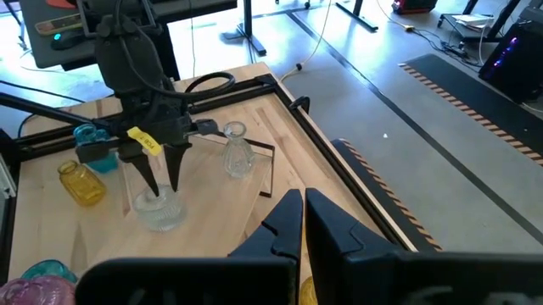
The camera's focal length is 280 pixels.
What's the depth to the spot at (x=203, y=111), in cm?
That's 85 cm.
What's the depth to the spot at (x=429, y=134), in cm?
That's 206 cm.
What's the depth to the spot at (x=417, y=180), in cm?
That's 178 cm.
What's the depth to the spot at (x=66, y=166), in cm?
That's 57 cm.
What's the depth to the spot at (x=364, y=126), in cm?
That's 208 cm.
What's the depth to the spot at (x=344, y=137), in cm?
That's 200 cm.
